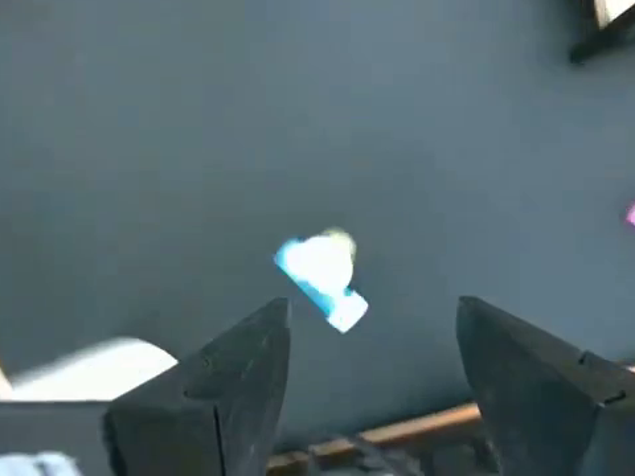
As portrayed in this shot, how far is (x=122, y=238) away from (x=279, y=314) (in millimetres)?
273

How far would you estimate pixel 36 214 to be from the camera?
336mm

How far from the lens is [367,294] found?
12.00 inches

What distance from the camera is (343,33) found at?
0.907ft

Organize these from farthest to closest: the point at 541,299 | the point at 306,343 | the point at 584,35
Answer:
1. the point at 306,343
2. the point at 541,299
3. the point at 584,35

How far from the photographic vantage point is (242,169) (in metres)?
0.303

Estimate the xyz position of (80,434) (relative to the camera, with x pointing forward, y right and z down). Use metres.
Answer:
(0.035, -0.019, 0.016)

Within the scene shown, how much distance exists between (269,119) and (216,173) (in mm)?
54

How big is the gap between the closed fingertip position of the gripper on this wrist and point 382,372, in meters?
0.222

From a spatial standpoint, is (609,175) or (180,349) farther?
(180,349)

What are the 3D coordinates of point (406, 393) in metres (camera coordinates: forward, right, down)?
(0.313, 0.066, 0.115)

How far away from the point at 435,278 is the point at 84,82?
287 mm

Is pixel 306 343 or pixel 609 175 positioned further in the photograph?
pixel 306 343

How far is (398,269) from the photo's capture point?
0.977 feet

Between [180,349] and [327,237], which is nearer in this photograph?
[327,237]

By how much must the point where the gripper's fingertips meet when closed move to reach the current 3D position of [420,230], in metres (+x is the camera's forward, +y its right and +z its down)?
(0.182, 0.056, -0.024)

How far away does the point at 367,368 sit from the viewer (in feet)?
1.031

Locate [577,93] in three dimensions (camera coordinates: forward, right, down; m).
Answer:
(0.260, 0.162, -0.090)

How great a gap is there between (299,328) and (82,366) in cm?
17.1

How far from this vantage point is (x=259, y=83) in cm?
29.1

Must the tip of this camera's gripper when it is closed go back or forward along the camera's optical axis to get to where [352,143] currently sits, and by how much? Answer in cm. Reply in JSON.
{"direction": "forward", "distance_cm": 17.9}

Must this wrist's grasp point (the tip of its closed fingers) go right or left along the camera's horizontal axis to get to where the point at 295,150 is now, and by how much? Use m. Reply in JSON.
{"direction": "left", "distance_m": 0.029}

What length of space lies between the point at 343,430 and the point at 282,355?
263 mm

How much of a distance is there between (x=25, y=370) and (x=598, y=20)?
0.492m

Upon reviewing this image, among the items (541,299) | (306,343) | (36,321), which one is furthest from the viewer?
(36,321)

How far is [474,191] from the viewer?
28.0 cm

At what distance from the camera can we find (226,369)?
6.7 centimetres
